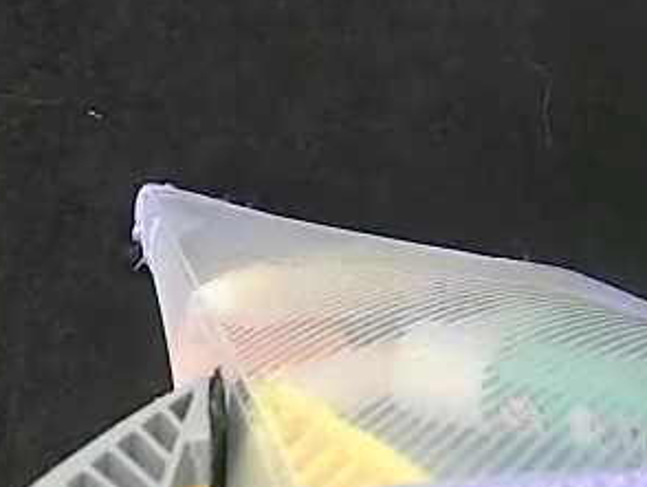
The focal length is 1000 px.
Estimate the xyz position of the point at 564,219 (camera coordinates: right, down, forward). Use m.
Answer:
(0.072, -0.007, 0.300)

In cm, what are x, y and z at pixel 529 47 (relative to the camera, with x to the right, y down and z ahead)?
(6.1, -5.8, 29.6)

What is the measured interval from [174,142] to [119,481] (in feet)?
0.57

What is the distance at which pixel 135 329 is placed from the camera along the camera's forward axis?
272 mm

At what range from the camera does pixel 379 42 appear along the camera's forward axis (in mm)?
287

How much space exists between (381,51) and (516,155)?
0.05 metres

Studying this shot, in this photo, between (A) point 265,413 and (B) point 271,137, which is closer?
(A) point 265,413

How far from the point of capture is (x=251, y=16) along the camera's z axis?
10.97 inches

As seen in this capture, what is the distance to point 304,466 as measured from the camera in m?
0.11

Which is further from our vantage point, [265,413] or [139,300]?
[139,300]

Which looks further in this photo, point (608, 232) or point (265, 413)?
point (608, 232)

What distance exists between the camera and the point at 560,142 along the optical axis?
299mm

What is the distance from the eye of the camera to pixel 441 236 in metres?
0.29

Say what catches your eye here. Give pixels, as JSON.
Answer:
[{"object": "pouch", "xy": [535, 366]}]

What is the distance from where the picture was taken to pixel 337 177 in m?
0.28

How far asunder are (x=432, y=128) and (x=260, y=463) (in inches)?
7.52

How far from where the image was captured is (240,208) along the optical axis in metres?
0.28

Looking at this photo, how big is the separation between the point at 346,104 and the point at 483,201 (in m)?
0.05
